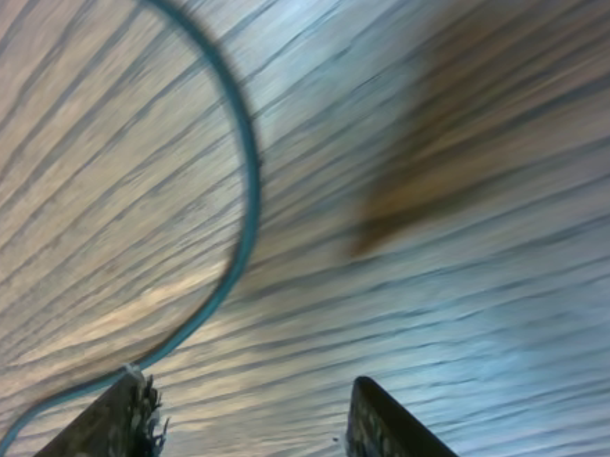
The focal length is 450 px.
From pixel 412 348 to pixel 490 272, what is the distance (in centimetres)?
3.0

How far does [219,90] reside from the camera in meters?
0.11

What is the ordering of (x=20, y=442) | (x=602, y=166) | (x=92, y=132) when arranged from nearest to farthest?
(x=602, y=166) → (x=92, y=132) → (x=20, y=442)

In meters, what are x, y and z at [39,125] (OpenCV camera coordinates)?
(-0.078, -0.031, 0.125)

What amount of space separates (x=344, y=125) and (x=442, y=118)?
0.02 meters

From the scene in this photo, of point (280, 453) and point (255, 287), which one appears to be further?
point (280, 453)

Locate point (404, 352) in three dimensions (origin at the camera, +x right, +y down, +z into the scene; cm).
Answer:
(2.7, 3.5, 12.9)

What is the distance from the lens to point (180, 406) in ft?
0.52

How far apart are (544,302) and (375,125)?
59mm

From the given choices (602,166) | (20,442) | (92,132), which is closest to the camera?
(602,166)

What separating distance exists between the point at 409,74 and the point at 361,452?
0.255 feet

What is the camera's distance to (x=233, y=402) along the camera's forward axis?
5.98 inches

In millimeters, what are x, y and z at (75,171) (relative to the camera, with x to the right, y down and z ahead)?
(-69, -17, 128)

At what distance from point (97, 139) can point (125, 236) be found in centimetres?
3.0

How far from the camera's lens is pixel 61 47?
0.11 meters

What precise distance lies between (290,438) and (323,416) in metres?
0.02

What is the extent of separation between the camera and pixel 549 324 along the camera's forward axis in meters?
0.12

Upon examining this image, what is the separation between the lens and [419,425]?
73mm

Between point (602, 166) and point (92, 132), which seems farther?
point (92, 132)

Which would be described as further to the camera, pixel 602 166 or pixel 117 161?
pixel 117 161

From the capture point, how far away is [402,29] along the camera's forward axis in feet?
0.32

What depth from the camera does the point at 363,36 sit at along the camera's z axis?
9.9 cm

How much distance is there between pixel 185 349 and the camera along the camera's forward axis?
0.15 m
